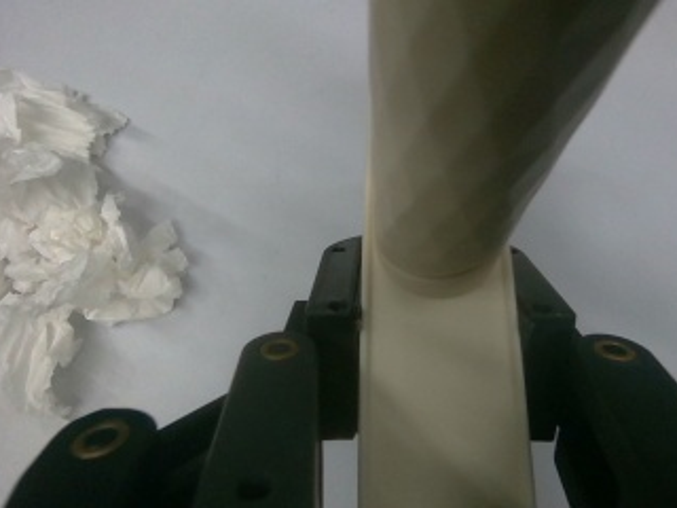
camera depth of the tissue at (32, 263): 165 mm
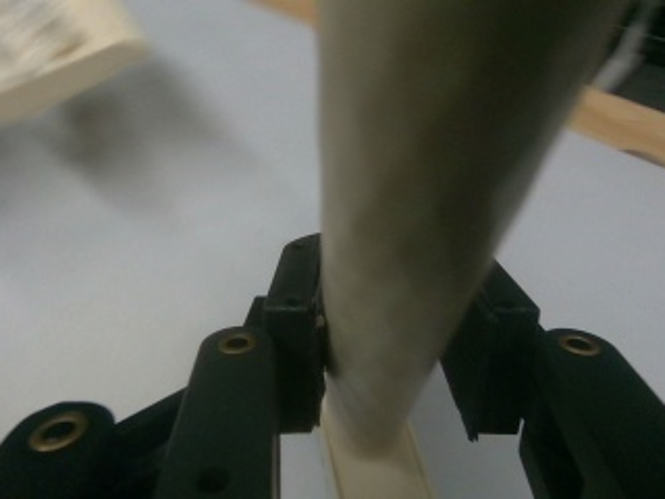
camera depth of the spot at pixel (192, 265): 271 mm
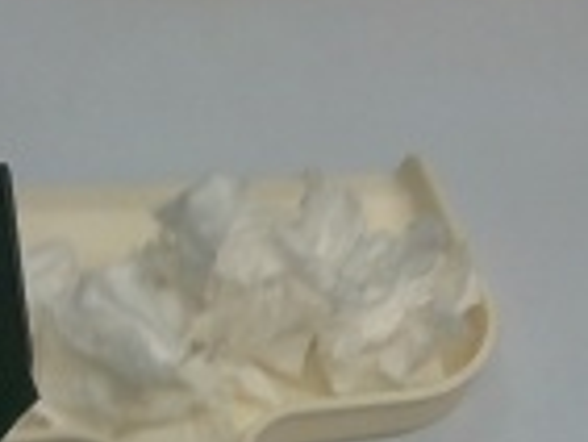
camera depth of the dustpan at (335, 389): 238 mm
